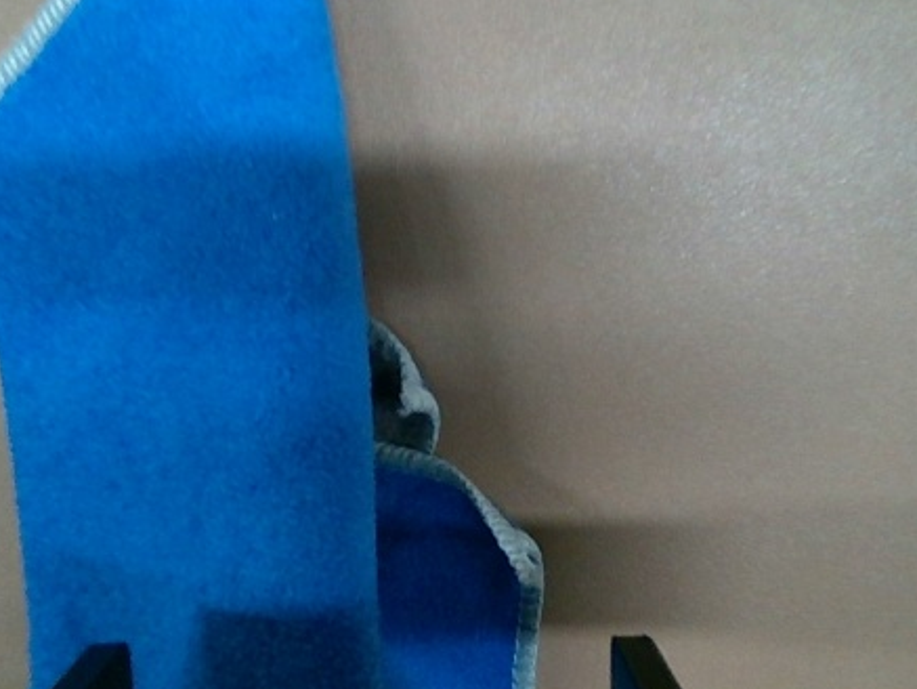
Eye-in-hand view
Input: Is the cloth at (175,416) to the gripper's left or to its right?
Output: Left.
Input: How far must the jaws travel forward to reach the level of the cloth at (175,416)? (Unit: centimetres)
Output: 1.4 centimetres.
